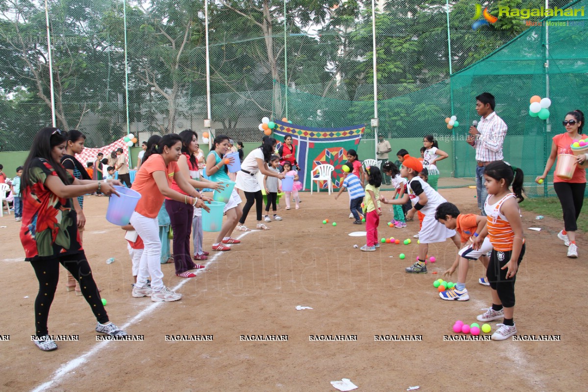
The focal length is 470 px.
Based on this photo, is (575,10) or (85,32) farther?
(85,32)

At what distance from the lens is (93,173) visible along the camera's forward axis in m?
18.8

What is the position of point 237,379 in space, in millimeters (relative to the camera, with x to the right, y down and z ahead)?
(-392, 1284, 3307)

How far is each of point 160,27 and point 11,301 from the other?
1703 cm

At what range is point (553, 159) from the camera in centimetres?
680

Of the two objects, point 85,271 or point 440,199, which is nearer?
point 85,271

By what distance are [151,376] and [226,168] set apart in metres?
4.61

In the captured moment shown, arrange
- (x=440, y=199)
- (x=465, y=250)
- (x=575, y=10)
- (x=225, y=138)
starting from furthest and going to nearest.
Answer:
(x=575, y=10)
(x=225, y=138)
(x=440, y=199)
(x=465, y=250)

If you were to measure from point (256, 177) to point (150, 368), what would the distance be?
5.92m

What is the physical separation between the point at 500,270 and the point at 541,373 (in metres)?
0.86

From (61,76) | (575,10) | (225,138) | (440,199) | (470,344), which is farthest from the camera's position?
(61,76)

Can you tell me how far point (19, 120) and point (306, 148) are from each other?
1275cm

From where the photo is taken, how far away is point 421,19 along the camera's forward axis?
1898cm

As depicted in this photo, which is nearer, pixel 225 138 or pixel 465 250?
pixel 465 250

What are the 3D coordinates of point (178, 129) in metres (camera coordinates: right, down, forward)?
(-4.81, -2.75, 19.66)

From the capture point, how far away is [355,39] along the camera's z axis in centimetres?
1872

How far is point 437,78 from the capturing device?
61.4 feet

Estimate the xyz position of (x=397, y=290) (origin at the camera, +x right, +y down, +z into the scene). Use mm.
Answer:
(1135, 1039, 5191)

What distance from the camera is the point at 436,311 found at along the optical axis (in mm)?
4500

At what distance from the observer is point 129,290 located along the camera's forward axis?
18.2 ft

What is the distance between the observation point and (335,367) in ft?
11.3

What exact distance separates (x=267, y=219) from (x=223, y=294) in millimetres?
4893

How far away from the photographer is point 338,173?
1591 cm
